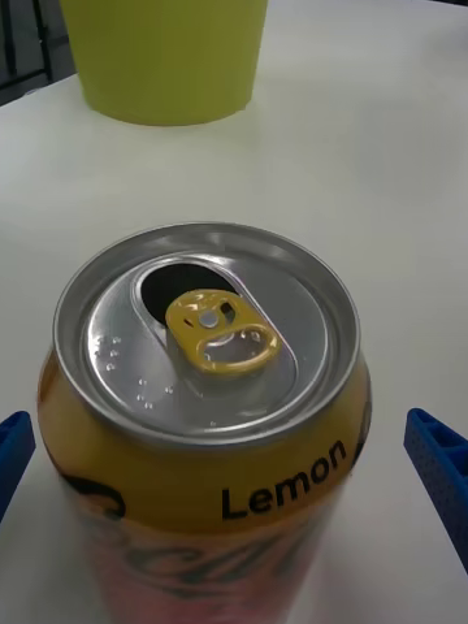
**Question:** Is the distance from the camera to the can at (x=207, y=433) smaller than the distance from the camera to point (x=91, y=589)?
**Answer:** yep

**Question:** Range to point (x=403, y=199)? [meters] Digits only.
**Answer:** 0.353

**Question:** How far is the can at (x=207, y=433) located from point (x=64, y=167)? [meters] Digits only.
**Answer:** 0.333

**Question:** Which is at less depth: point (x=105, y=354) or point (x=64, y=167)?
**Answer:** point (x=105, y=354)

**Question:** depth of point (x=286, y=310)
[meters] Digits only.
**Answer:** 0.096

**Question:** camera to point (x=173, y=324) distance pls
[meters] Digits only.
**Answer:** 0.090

